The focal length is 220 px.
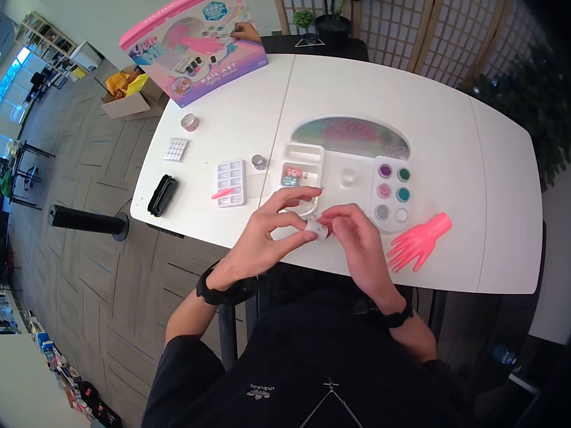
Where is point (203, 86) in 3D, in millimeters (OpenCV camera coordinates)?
(-233, -382, 539)

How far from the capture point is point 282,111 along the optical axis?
0.526 metres

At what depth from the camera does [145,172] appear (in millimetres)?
553

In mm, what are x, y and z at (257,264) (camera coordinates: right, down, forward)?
(-37, 68, 287)

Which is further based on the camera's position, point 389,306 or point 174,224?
point 174,224

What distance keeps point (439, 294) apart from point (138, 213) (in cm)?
85.8

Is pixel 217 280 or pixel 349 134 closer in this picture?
pixel 217 280

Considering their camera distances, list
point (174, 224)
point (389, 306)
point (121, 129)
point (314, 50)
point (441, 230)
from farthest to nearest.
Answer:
point (121, 129) > point (314, 50) > point (174, 224) > point (441, 230) > point (389, 306)

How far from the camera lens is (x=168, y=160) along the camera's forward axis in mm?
546

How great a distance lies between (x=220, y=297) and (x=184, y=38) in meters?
0.581

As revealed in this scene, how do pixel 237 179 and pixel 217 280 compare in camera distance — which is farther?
pixel 237 179

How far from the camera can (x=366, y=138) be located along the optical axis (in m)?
0.437

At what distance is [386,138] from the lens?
1.399ft

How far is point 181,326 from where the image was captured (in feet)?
1.060

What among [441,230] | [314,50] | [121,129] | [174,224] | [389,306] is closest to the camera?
[389,306]

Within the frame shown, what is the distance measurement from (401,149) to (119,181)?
2125 millimetres

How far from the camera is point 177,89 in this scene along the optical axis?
1.642 ft

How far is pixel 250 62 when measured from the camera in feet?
1.745

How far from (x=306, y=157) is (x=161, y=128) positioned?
1.540 feet

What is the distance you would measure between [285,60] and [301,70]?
7.5cm

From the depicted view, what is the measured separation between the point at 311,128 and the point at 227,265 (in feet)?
1.068

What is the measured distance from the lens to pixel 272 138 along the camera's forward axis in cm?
51.7

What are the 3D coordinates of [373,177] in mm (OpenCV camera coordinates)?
(184, -74, 425)
